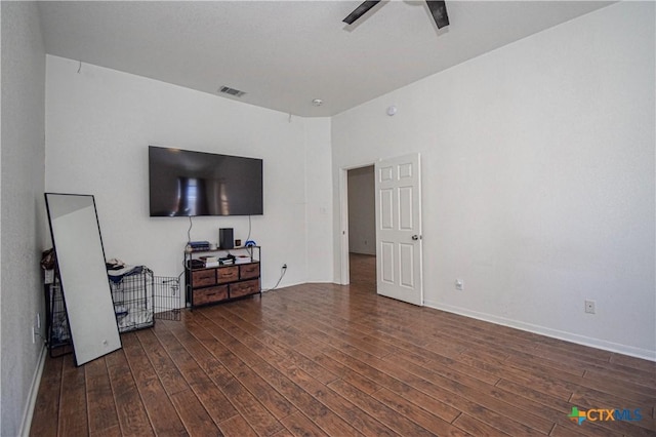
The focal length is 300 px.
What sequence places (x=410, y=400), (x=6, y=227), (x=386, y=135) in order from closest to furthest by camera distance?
(x=6, y=227) < (x=410, y=400) < (x=386, y=135)

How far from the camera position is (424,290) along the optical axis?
3969mm

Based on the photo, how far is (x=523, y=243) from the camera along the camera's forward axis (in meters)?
3.10

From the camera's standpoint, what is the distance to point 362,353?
8.57 feet

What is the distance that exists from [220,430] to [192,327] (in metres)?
1.81

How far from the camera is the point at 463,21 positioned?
2750mm

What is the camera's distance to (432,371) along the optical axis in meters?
2.29

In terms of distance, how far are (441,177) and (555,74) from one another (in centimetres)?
147

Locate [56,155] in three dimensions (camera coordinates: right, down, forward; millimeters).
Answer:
(-2904, -675, 3197)

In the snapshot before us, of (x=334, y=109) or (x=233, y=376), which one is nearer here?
(x=233, y=376)

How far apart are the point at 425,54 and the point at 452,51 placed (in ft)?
0.92

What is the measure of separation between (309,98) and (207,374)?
3.77 meters

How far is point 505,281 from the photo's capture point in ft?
10.6

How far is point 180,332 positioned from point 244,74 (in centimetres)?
308

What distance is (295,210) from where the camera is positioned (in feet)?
17.1

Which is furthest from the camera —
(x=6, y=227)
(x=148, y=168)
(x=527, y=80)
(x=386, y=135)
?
(x=386, y=135)

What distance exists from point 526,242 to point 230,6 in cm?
356

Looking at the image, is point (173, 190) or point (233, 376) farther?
point (173, 190)

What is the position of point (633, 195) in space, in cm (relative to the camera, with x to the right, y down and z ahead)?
(255, -19, 248)

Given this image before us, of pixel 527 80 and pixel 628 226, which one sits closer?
pixel 628 226

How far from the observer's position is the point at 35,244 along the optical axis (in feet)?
8.14

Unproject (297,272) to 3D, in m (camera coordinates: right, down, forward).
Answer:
(-0.53, 0.94, 5.21)

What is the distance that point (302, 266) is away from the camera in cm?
528
